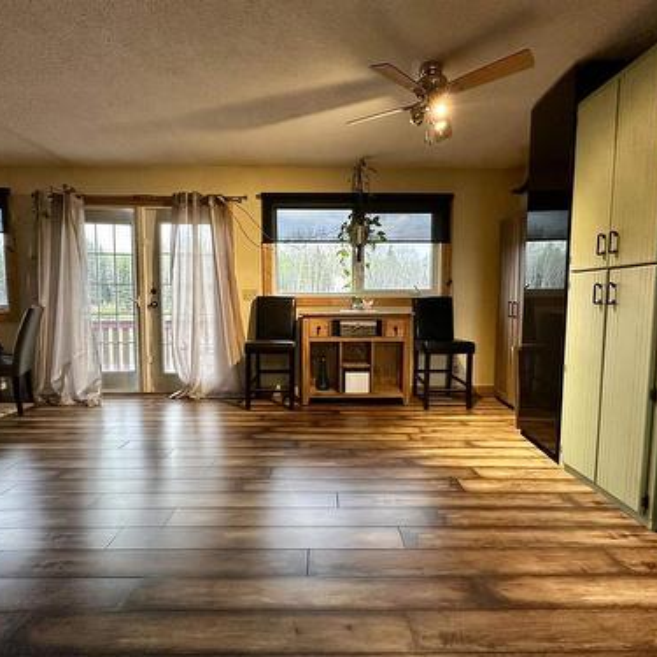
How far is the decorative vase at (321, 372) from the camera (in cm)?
409.8
